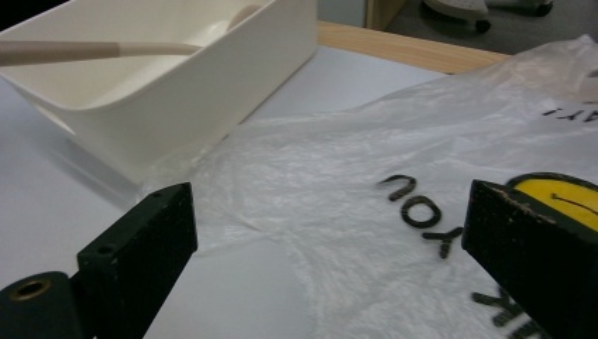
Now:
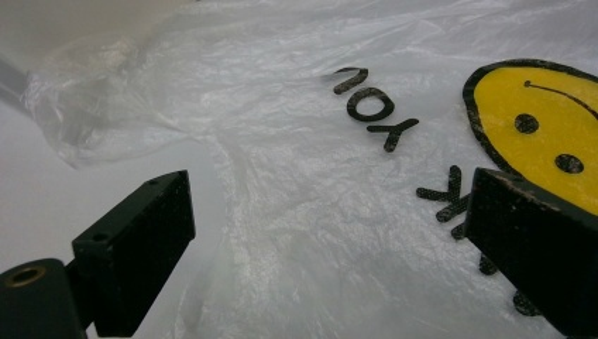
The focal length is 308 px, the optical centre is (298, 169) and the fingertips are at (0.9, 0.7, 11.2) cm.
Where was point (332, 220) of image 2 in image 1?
[402, 321]
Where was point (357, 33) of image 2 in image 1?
[401, 142]
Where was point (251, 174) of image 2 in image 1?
[327, 275]
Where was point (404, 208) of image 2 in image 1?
[463, 311]
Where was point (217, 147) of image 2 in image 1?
[292, 247]
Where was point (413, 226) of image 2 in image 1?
[473, 329]
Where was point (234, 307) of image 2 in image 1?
out of view
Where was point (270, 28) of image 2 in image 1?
[326, 136]
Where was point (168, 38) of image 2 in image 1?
[240, 144]
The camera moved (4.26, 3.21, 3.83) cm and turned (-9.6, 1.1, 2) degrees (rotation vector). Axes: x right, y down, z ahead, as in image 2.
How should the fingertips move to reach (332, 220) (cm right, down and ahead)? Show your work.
Match in image 1: (402, 321)
Lens distortion: small
Without the rotation = (402, 321) rotated by (9.6, -1.1, -2) degrees = (393, 257)
Parallax in x = 393 − 332 = 61 px
Pixels from centre = 393 − 298 = 95 px
Depth = (focal length × move right − pixels from centre × move ahead) ÷ parallax = (308 × 4.26 − 95 × 3.83) ÷ 61 = (1312.08 − 363.85) ÷ 61 = 948.23 ÷ 61 = 15.5 cm
Right of the camera = (x − centre x) × depth ÷ focal length = (332 − 298) × 15.5 ÷ 308 = 1.7 cm
Down from the camera = (y − centre y) × depth ÷ focal length = (220 − 169) × 15.5 ÷ 308 = 2.6 cm
Offset = (right, down, depth) − fingertips = (1.7, 2.6, 15.5) − (0.9, 0.7, 11.2) = (0.8, 1.9, 4.3) cm
If I closed now, would that point be between the fingertips? no
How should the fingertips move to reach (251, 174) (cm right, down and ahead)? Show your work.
Match in image 1: (327, 275)
Lens distortion: small
Without the rotation = (327, 275) rotated by (9.6, -1.1, -2) degrees = (323, 219)
Parallax in x = 323 − 251 = 72 px
Pixels from centre = 323 − 298 = 25 px
Depth = (focal length × move right − pixels from centre × move ahead) ÷ parallax = (308 × 4.26 − 25 × 3.83) ÷ 72 = (1312.08 − 95.75) ÷ 72 = 1216.33 ÷ 72 = 16.9 cm
Right of the camera = (x − centre x) × depth ÷ focal length = (251 − 298) × 16.9 ÷ 308 = -2.6 cm
Down from the camera = (y − centre y) × depth ÷ focal length = (174 − 169) × 16.9 ÷ 308 = 0.3 cm
Offset = (right, down, depth) − fingertips = (-2.6, 0.3, 16.9) − (0.9, 0.7, 11.2) = (-3.5, -0.4, 5.7) cm
If I closed now, would that point be between the fingertips? no
